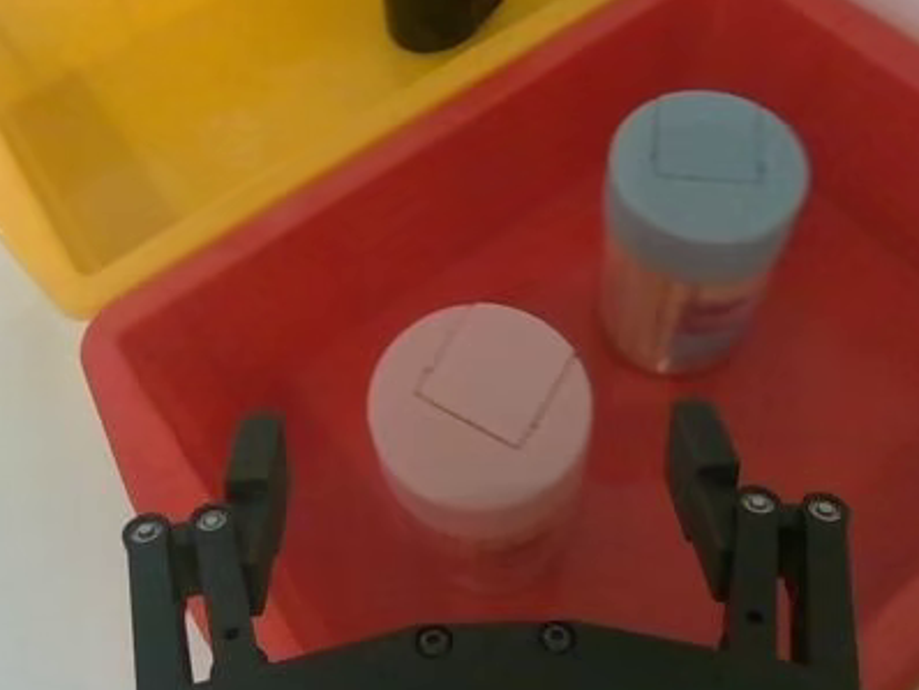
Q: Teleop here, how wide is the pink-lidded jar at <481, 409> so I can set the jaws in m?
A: 0.046m
